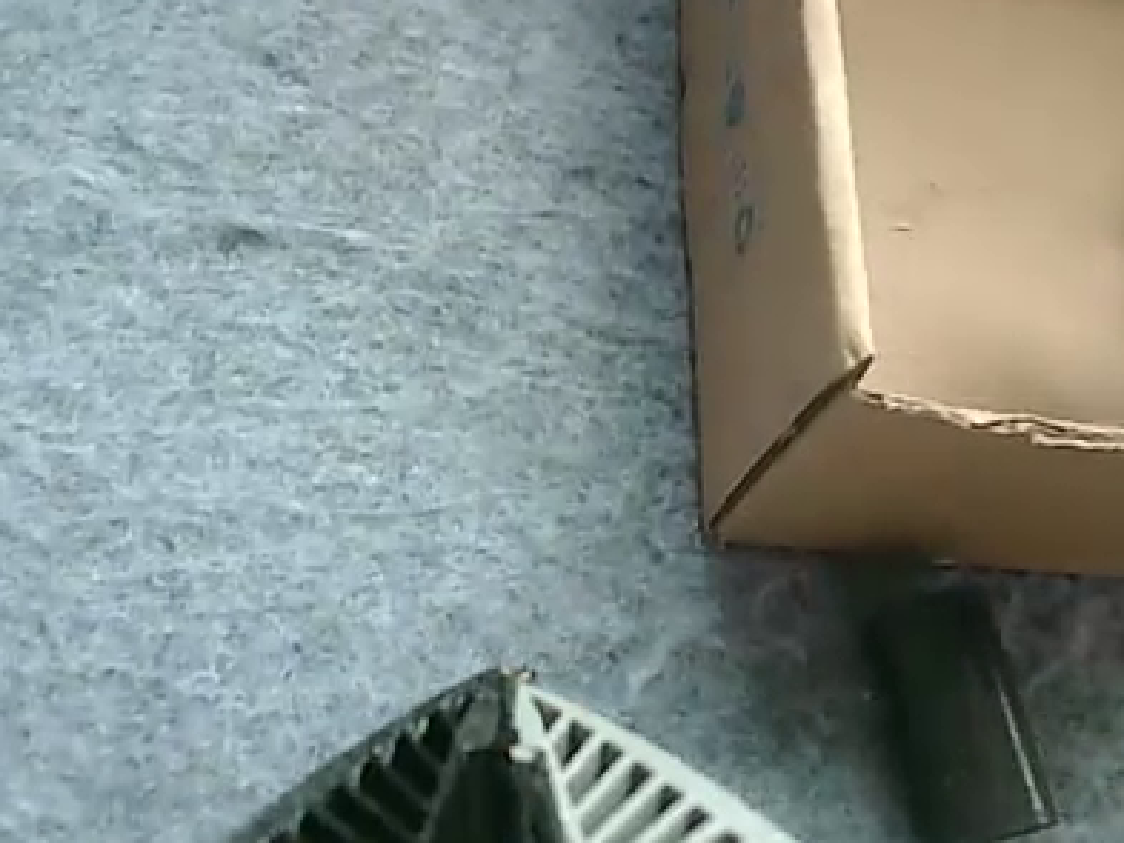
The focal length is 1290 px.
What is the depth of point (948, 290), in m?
0.226
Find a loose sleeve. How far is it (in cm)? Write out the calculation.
Position in the image: (962, 721)
Endpoints: (895, 735), (1015, 698)
Apparent size = sqrt((1015 - 895)^2 + (735 - 698)^2) = 126 px
Real size: about 1.7 cm
Depth = focal length * real size / apparent size = 1290 * 1.7 / 126 = 17.4 cm
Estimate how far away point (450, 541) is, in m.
0.186
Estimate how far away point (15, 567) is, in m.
0.171
